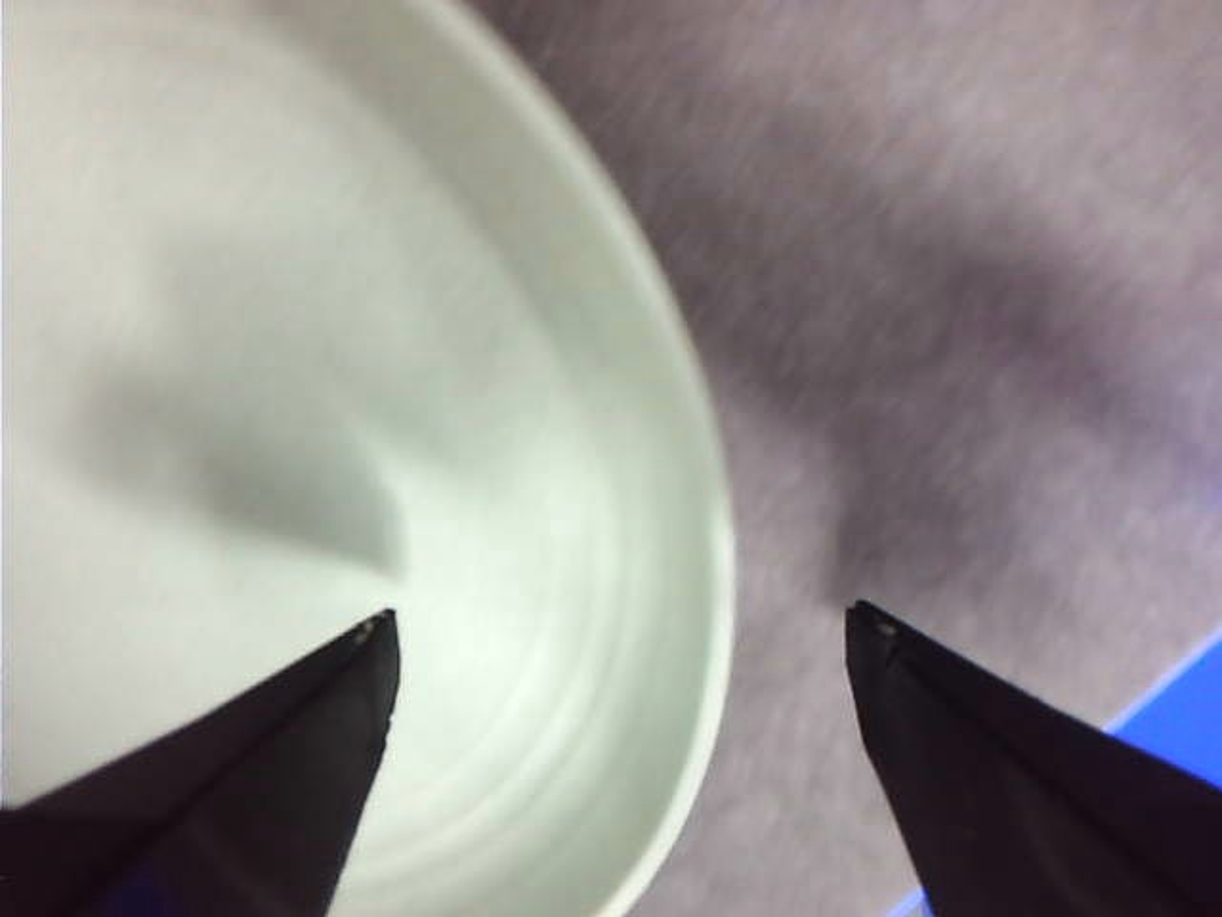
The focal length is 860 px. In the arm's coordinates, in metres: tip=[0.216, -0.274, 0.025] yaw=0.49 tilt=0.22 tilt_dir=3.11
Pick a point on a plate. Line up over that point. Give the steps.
Plate: at (289, 383)
Where the gripper would land: (633, 614)
Offset right in the image ~ -0.059 m
Offset up in the image ~ 0.035 m
Image right, in the arm's axes = (cos(yaw), sin(yaw)) = (cos(0.49), sin(0.49)) = (0.882, 0.471)
Image up, in the arm's axes = (-sin(yaw), cos(yaw)) = (-0.471, 0.882)
Move = offset right * image right + offset up * image up = -0.059 * (0.882, 0.471) + 0.035 * (-0.471, 0.882) = (-0.069, 0.003) m
New position = tip + move = (0.216, -0.274) + (-0.069, 0.003) = (0.147, -0.271) m
Length of the move = sqrt((-0.069)**2 + 0.003**2) = 0.069 m
Lined up before moving (within 0.02 m)? 0.069 >= 0.02, so no
